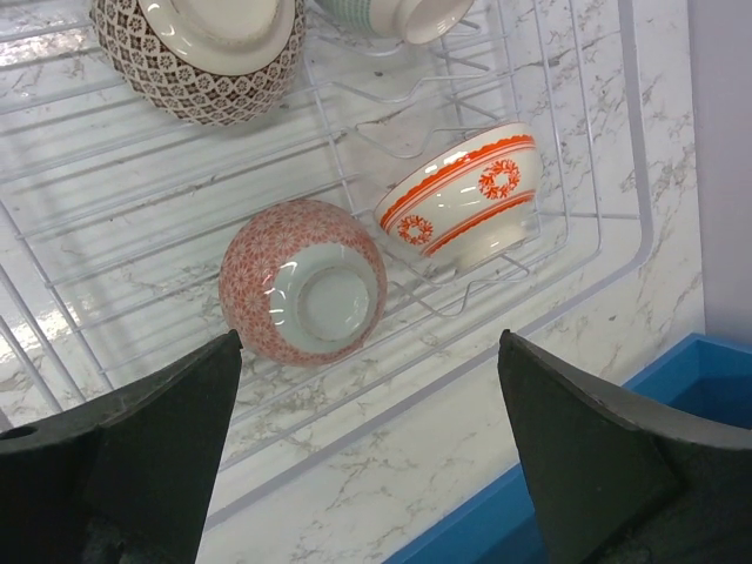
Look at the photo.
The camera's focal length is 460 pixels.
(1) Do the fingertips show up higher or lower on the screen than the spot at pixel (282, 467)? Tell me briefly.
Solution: The fingertips are higher in the picture.
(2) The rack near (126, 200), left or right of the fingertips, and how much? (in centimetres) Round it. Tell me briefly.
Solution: 14 cm left to line up with the rack.
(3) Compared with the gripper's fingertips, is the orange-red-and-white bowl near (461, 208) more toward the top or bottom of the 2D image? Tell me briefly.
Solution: The orange-red-and-white bowl near (461, 208) is nearer the top of the 2D image than the gripper's fingertips.
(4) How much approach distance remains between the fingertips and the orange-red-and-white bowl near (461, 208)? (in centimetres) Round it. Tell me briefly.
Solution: Still 12 cm.
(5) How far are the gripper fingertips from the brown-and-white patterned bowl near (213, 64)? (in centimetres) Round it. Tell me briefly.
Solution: The gap is 16 cm.
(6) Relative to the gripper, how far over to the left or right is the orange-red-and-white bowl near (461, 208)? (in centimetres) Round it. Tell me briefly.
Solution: Roughly 5 cm right.
